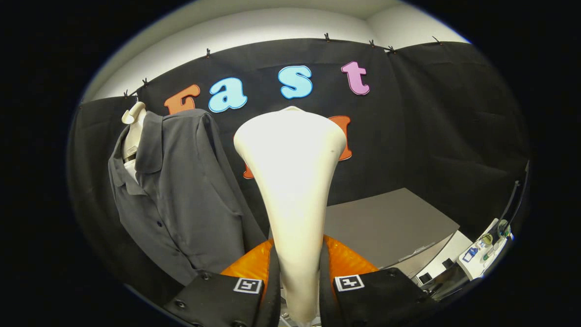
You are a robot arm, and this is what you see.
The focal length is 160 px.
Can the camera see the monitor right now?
no
What is the distance between the camera and the dark grey polo shirt in inches?
10.4
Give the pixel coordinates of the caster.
caster not visible
